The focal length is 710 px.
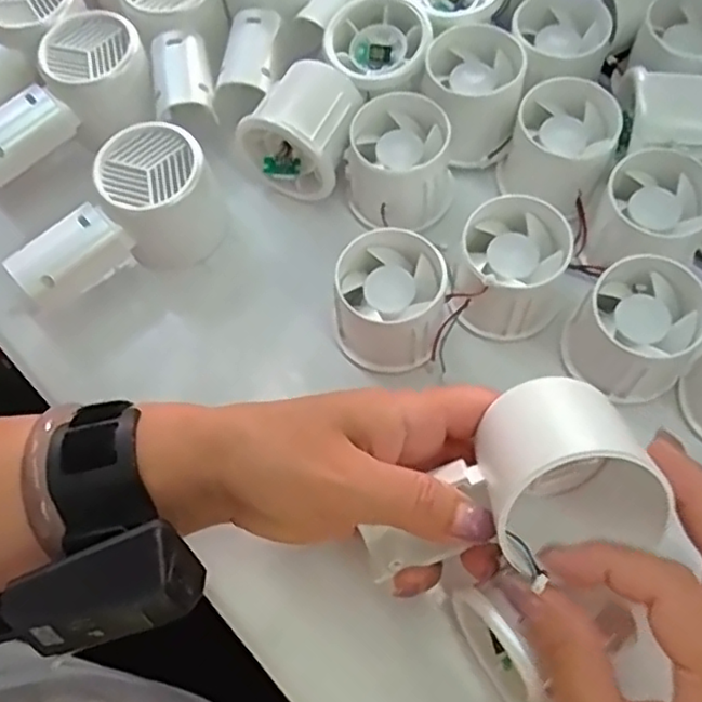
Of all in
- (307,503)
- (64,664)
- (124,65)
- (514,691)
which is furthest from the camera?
(64,664)

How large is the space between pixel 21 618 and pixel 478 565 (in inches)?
6.75

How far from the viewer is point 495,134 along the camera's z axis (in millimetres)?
380

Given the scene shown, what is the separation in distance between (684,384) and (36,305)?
0.34 metres

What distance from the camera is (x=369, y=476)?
24.4cm

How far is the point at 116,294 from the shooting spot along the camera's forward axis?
396 mm

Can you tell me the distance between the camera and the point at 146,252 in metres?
0.40

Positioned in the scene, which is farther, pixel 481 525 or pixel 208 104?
pixel 208 104

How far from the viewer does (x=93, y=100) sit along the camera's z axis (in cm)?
39.0

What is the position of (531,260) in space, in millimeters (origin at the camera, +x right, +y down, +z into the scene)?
(86, -43, 340)

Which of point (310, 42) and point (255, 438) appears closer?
point (255, 438)

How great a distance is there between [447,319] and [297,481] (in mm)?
144

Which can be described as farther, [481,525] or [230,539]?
[230,539]

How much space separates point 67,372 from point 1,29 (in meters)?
0.20

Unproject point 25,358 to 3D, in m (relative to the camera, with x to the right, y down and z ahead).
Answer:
(-0.173, 0.004, 0.375)

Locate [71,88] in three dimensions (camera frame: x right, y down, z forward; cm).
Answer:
(-15.1, -14.2, 38.5)

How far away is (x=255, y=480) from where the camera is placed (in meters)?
0.25

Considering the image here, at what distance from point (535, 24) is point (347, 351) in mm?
210

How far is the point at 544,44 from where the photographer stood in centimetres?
39.0

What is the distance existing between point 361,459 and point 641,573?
98 millimetres

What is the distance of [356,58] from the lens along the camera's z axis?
390mm

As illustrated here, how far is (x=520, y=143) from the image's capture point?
0.37m

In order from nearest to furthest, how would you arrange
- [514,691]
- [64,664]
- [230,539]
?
[514,691] → [230,539] → [64,664]
